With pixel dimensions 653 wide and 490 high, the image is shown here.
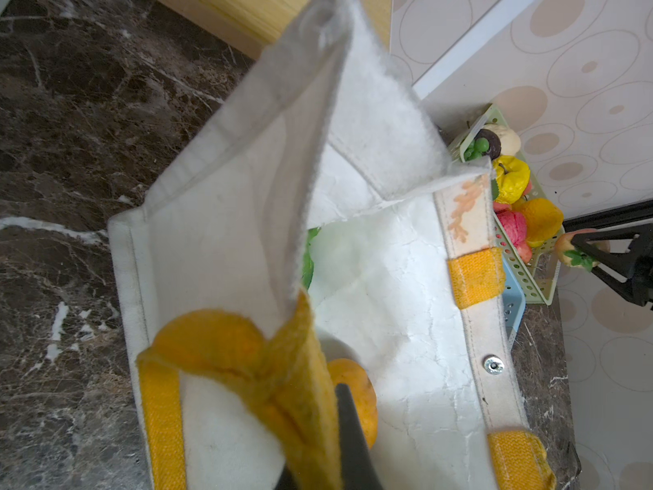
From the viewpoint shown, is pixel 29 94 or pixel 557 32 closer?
pixel 29 94

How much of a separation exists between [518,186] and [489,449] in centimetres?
39.0

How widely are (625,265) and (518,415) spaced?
0.28m

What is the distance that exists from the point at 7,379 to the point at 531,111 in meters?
0.76

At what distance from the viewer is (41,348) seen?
0.651ft

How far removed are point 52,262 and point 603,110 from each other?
79.5 cm

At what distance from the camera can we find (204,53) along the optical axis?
0.32 meters

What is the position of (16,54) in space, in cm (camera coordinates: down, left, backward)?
(-14.8, 25.9, -22.6)

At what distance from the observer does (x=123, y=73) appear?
0.874 feet

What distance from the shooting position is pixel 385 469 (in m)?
0.25

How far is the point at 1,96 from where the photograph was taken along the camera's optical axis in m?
0.22

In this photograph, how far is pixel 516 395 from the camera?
8.09 inches

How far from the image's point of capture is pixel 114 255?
0.747 feet

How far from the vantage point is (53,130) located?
0.23 m

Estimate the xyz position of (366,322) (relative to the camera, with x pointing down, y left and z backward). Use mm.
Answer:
(66, -37, -249)

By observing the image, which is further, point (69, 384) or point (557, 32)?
point (557, 32)

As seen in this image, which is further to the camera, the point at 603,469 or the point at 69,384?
the point at 603,469
